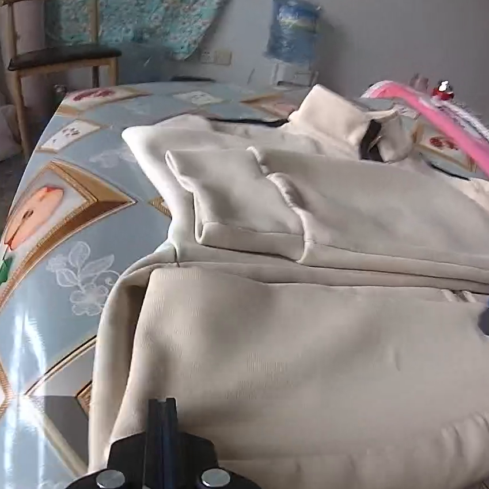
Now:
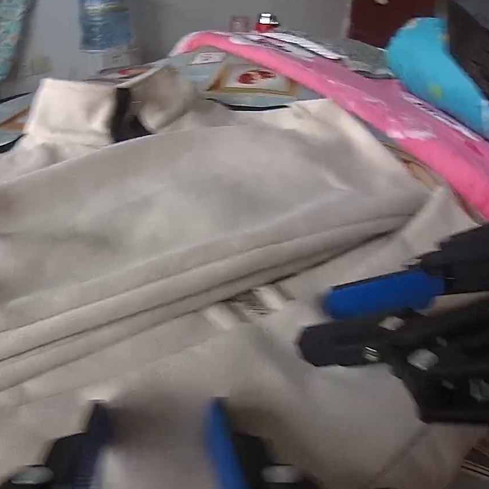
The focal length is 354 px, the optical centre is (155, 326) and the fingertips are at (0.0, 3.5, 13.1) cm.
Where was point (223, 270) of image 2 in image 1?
[455, 270]
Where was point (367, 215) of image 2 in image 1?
out of view
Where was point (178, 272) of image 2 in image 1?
[438, 261]
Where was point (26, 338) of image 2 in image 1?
[359, 260]
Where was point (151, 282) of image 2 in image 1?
[426, 260]
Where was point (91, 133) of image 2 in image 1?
[347, 144]
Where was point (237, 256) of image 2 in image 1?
[462, 266]
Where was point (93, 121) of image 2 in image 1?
[349, 136]
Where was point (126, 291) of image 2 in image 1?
[415, 258]
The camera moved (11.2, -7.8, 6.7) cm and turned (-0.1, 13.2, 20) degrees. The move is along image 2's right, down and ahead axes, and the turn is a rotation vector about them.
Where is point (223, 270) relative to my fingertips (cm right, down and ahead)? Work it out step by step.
Match in image 1: (455, 270)
Lens distortion: too large to triangulate
Depth ≈ 16.0 cm
Right of the camera = (x - centre x) · depth / focal length = (223 - 155) · 16.0 / 354 = 3.1 cm
Down from the camera = (y - centre y) · depth / focal length = (270 - 326) · 16.0 / 354 = -2.5 cm
Offset = (right, down, depth) - fingertips = (3.1, -2.5, 16.0) - (0.0, 3.5, 13.1) = (3.1, -6.0, 2.9) cm
Between the fingers? no
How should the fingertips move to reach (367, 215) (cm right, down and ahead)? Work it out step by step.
Match in image 1: out of view, so can't triangulate
Depth ≈ 18.5 cm
Right of the camera ≈ 13.2 cm
Down from the camera ≈ -6.9 cm
Offset = (right, down, depth) - fingertips = (13.2, -6.9, 18.5) - (0.0, 3.5, 13.1) = (13.2, -10.4, 5.4) cm
Between the fingers? no
